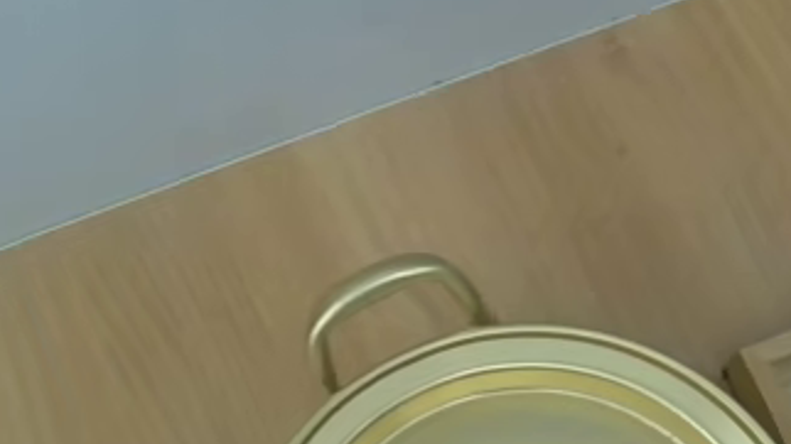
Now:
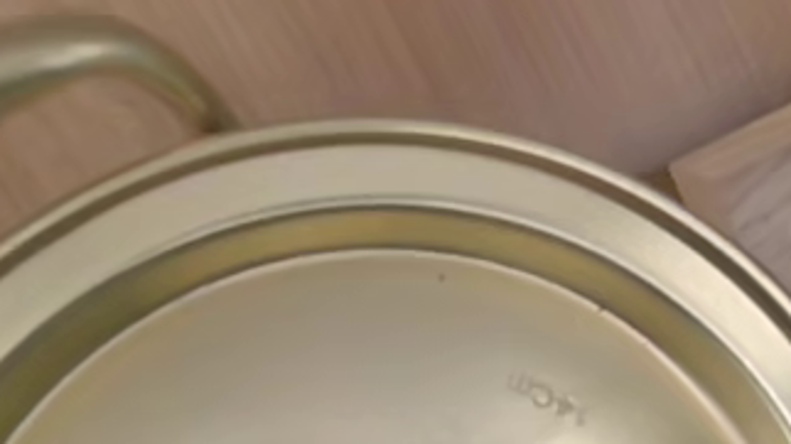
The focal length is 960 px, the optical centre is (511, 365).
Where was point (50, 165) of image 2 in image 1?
[379, 339]
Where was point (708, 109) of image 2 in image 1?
[781, 321]
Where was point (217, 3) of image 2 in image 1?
[479, 254]
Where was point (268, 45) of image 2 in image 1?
[505, 277]
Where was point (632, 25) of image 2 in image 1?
[730, 269]
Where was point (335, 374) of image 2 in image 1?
[521, 434]
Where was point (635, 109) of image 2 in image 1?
[730, 320]
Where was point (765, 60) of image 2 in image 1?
out of view
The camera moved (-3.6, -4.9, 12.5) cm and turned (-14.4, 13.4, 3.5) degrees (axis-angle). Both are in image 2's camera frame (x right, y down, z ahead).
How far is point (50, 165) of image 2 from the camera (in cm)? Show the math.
Match in image 1: (379, 339)
Lens distortion: small
With the camera's turn undone = (379, 339) rotated by (14.4, -13.4, -3.5) degrees = (117, 96)
Shift in y = 96 - 165 = -69 px
Pixels from centre = 96 - 365 = -269 px
Depth = (focal length · move down - pixels from centre · move ahead) / shift = (960 · (-4.9) - (-269) · 12.5) / (-69) = (-4704 - (-3362.5)) / (-69) = -1341.5 / (-69) = 19.4 cm
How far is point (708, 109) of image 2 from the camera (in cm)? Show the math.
Match in image 1: (781, 321)
Lens distortion: small
With the camera's turn undone = (781, 321) rotated by (14.4, -13.4, -3.5) degrees = (545, 67)
Shift in x = 545 - 708 = -163 px
Pixels from centre = 545 - 511 = 34 px
Depth = (focal length · move right - pixels from centre · move ahead) / shift = (960 · (-3.6) - 34 · 12.5) / (-163) = (-3456 - 425) / (-163) = -3881 / (-163) = 23.8 cm
